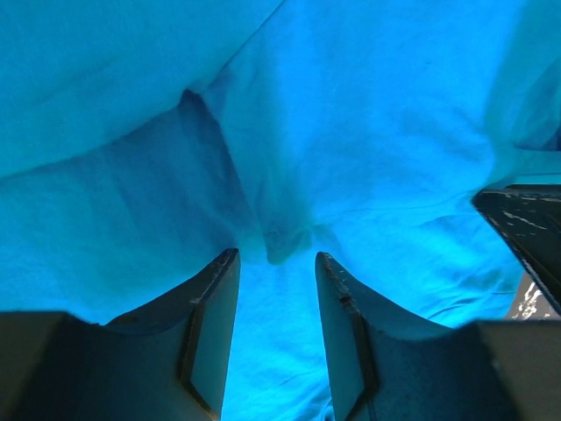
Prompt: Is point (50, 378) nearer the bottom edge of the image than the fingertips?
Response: yes

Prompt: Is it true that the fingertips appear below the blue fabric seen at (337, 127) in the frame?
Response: yes

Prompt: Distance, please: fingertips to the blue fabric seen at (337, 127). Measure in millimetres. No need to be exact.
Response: 60

